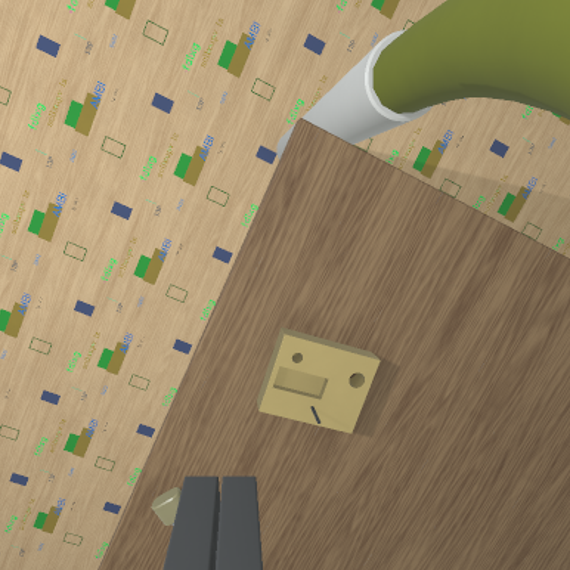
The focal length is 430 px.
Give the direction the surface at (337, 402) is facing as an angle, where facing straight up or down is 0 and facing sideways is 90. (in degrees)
~0 degrees
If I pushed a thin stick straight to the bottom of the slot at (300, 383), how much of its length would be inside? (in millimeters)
~11 mm
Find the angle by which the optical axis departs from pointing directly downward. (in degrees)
~14 degrees
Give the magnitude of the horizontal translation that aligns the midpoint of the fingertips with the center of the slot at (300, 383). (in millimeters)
~166 mm
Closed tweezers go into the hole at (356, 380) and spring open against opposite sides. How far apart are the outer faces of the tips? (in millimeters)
~20 mm
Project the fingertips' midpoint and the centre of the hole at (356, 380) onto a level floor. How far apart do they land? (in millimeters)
~215 mm
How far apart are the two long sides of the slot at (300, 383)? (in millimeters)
~29 mm
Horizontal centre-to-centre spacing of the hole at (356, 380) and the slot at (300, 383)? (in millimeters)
~71 mm
